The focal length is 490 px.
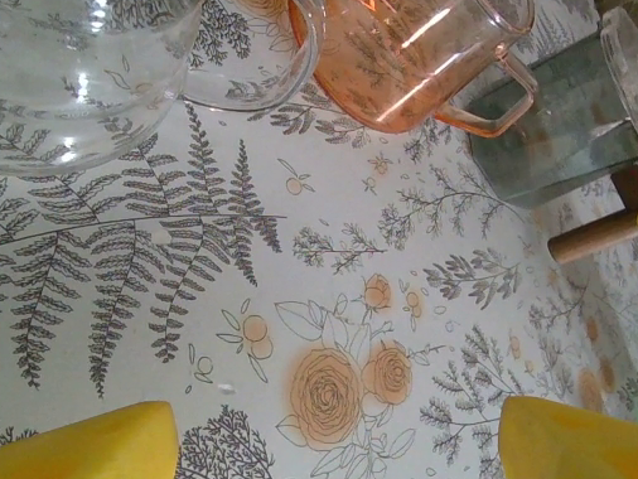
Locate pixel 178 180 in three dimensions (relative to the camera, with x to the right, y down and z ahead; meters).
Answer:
(-0.052, -0.022, 0.182)

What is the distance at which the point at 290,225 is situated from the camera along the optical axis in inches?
8.37

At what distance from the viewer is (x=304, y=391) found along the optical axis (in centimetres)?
19.6

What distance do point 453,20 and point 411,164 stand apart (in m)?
0.096

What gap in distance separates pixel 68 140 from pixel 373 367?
15.3 cm

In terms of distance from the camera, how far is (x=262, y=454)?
0.582ft

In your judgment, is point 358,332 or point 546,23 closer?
point 358,332

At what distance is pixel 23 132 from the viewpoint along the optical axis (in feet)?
0.476

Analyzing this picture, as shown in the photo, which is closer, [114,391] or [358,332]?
[114,391]

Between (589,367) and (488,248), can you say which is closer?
(488,248)

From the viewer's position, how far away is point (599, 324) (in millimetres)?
405

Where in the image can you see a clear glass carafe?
[34,52]

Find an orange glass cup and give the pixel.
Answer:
(412, 39)

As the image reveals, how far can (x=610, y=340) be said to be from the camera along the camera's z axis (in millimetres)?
412

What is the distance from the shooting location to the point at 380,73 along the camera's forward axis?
23.2 centimetres

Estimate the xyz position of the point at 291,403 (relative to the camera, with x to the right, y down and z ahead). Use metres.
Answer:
(-0.011, 0.064, 0.191)

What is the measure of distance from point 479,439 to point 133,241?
0.207 metres

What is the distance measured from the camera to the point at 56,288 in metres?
0.147

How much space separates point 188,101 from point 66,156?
59mm
